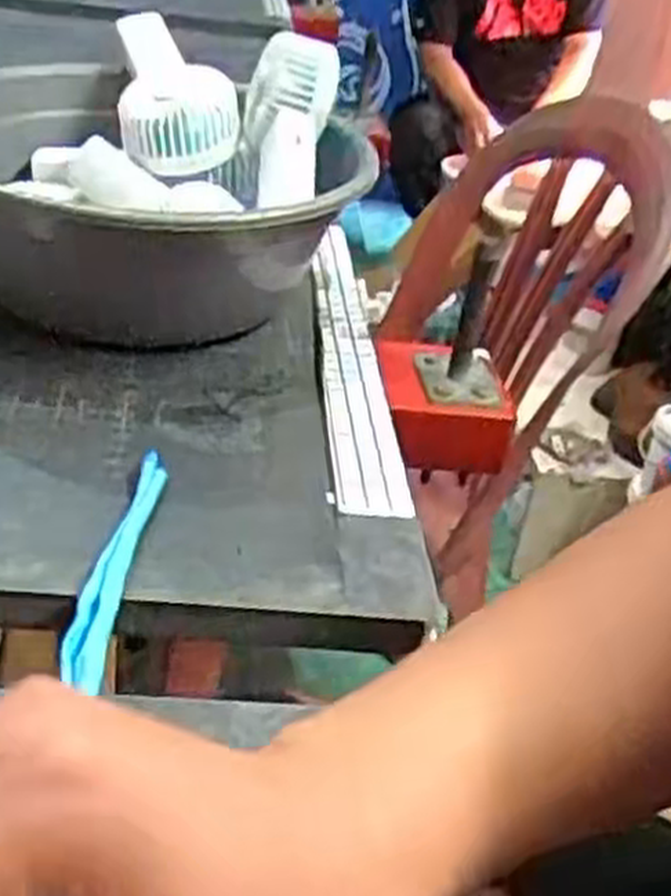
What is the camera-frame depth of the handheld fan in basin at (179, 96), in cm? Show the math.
Opposite edges: (159, 14), (160, 179)
True size parallel to the image plane ≈ 9.3 cm
Size in the image = √((160 − 159)² + (179 − 14)²) = 165 px
Focal length ≈ 1050 px
Depth = focal length × true size ÷ size in the image = 1050 × 9.3 ÷ 165 = 59.2 cm
